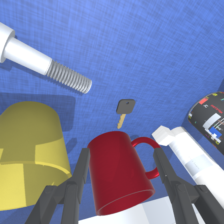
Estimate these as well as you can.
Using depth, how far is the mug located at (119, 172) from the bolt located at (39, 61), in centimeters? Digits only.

14.5

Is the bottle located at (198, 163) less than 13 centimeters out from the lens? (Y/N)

N

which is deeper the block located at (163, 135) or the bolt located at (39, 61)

block

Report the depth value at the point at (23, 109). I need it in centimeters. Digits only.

11.8

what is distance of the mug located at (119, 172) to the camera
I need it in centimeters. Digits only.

15.7

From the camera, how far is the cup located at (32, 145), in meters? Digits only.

0.088

